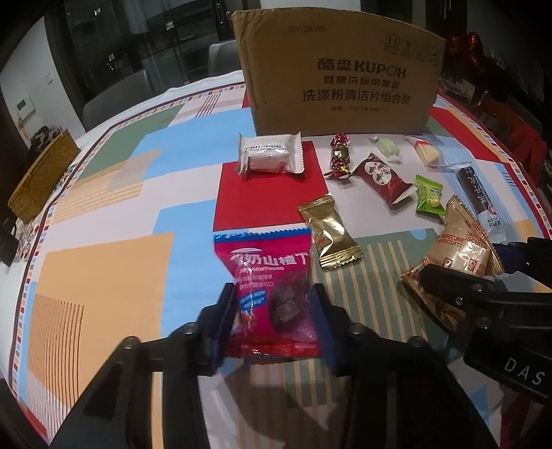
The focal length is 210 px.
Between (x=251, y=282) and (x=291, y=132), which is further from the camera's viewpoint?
(x=291, y=132)

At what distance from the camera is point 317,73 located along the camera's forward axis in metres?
0.151

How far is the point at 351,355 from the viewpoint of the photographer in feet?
0.214

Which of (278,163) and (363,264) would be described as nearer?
(363,264)

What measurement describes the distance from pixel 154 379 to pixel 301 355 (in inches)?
3.91

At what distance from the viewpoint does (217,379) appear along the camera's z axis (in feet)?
0.334

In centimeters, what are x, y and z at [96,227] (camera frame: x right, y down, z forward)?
(-20.9, -0.9, 18.5)

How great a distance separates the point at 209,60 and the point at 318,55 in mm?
786

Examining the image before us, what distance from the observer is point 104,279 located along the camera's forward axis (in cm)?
14.6

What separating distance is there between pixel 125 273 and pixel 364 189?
218mm

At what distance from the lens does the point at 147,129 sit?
0.319m

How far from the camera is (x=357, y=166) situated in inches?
6.70

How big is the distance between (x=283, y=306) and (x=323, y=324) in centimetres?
2.5

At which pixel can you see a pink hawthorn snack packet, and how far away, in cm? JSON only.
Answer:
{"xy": [272, 286], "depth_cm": 10.3}

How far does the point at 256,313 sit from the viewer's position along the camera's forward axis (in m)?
0.098

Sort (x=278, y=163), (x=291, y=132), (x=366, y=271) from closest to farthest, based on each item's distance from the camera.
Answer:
(x=366, y=271), (x=278, y=163), (x=291, y=132)

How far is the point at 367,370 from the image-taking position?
0.054m

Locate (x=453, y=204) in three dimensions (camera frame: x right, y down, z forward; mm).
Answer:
(131, -22, 112)
